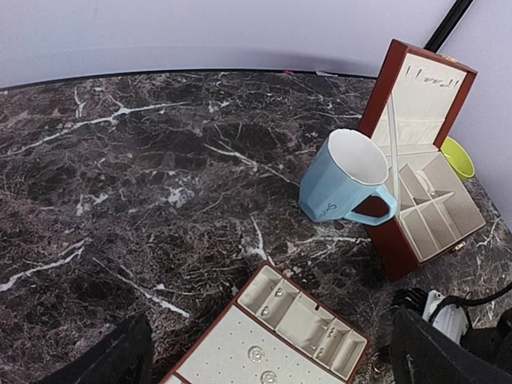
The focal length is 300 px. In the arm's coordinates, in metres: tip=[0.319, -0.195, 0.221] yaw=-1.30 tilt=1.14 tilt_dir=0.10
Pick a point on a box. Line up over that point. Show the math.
Box: at (274, 335)
Going straight down, the gripper lands at: (198, 362)
Gap right in the picture ≈ 0.072 m
Gap up in the picture ≈ 0.031 m
Picture right, in the arm's axes = (cos(yaw), sin(yaw)) = (cos(-1.30), sin(-1.30)) = (0.267, -0.964)
Picture up, in the arm's axes = (-sin(yaw), cos(yaw)) = (0.964, 0.267)
Move = gap right × picture right + gap up × picture up = 0.072 × (0.267, -0.964) + 0.031 × (0.964, 0.267) = (0.049, -0.061) m
New position = tip + move = (0.319, -0.195) + (0.049, -0.061) = (0.368, -0.256) m
Distance to move = √(0.049² + (-0.061)²) = 0.078 m
Lined up already (within 0.02 m)? 0.078 ≥ 0.02, so no
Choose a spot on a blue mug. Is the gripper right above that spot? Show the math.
Blue mug: at (350, 183)
Going straight down, the gripper lands at: (198, 362)
Gap right in the picture ≈ 0.128 m
Gap up in the picture ≈ 0.172 m
Picture right, in the arm's axes = (cos(yaw), sin(yaw)) = (cos(-1.30), sin(-1.30)) = (0.267, -0.964)
Picture up, in the arm's axes = (-sin(yaw), cos(yaw)) = (0.964, 0.267)
Move = gap right × picture right + gap up × picture up = 0.128 × (0.267, -0.964) + 0.172 × (0.964, 0.267) = (0.200, -0.077) m
New position = tip + move = (0.319, -0.195) + (0.200, -0.077) = (0.519, -0.272) m
Distance to move = √(0.200² + (-0.077)²) = 0.214 m
Lined up (within 0.02 m)? 0.214 ≥ 0.02, so no
